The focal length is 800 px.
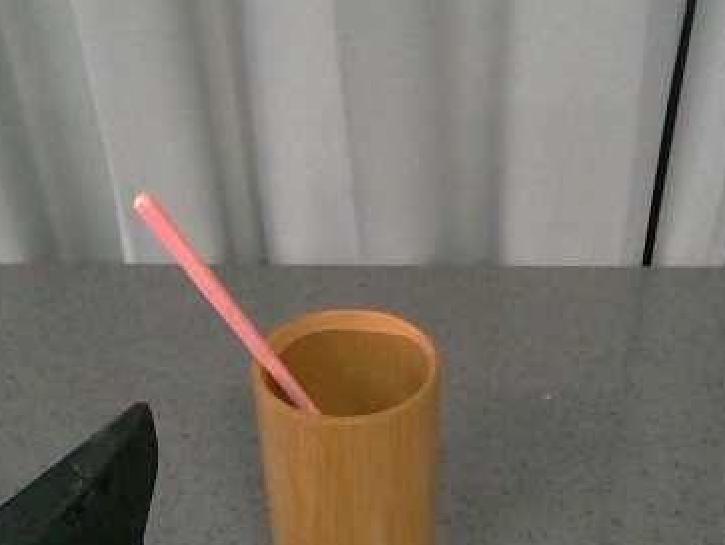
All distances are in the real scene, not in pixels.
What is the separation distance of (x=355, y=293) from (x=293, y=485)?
295mm

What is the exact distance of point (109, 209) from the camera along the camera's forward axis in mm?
684

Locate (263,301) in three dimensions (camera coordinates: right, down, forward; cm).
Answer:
(-7.6, 2.2, 62.5)

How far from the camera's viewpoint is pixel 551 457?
46.9cm

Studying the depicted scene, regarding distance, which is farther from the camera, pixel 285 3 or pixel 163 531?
pixel 285 3

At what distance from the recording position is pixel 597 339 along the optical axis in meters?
0.563

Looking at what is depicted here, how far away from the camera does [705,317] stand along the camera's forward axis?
0.581 metres

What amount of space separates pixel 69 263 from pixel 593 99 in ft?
1.469

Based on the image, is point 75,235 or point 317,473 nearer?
point 317,473

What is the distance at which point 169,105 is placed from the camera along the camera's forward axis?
60.2 centimetres

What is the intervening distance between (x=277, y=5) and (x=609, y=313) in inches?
12.94

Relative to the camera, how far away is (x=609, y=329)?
57.4 cm

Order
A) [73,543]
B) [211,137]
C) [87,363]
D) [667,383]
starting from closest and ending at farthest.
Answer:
[73,543] < [667,383] < [87,363] < [211,137]

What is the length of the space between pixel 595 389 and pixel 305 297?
0.763 feet

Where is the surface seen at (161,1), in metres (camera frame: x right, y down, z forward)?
(-0.141, -0.191, 0.562)

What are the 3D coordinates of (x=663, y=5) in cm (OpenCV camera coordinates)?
(20.9, -18.6, 53.7)

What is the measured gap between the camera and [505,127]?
60.0 cm

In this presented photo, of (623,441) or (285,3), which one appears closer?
(623,441)

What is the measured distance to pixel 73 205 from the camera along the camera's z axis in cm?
71.8

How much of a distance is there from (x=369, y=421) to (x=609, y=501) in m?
0.195

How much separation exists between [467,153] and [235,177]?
0.635 feet

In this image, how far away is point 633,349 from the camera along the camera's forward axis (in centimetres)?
55.3

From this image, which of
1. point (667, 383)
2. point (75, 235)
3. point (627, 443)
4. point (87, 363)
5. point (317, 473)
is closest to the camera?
point (317, 473)
